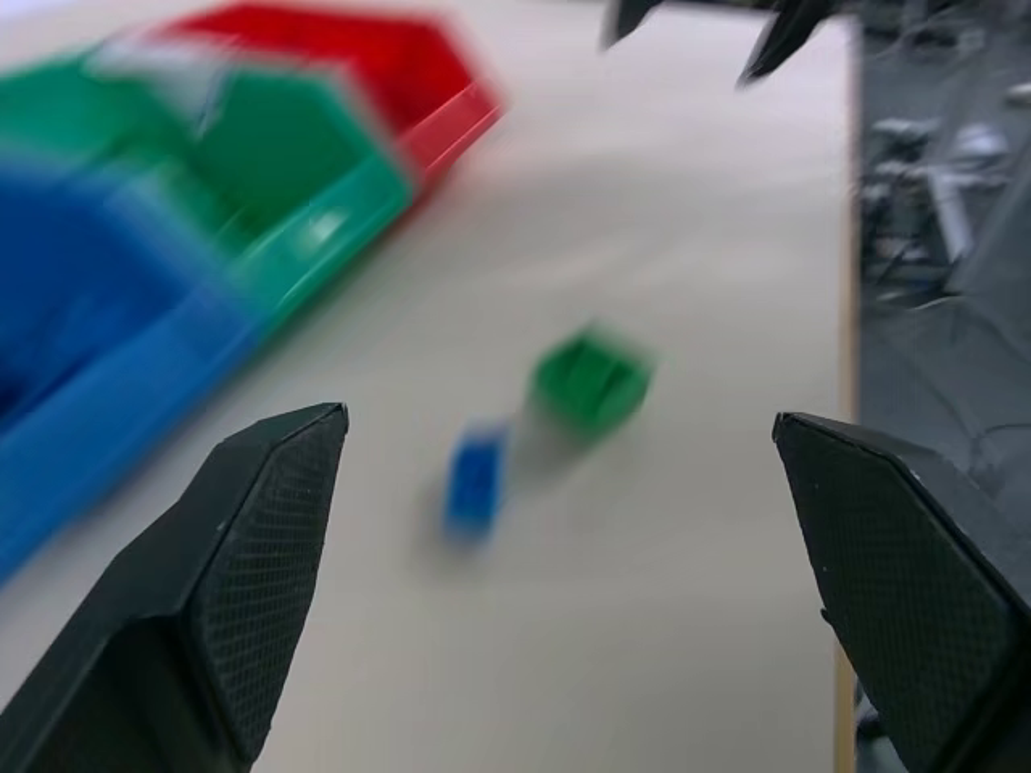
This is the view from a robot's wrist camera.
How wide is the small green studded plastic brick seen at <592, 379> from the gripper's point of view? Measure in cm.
3.6 centimeters
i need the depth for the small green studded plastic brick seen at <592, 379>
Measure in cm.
21.8 centimeters
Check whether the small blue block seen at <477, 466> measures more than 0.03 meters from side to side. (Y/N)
N
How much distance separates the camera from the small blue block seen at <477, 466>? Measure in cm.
19.4 centimeters
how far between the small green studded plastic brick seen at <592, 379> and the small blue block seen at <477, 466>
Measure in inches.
2.1 inches
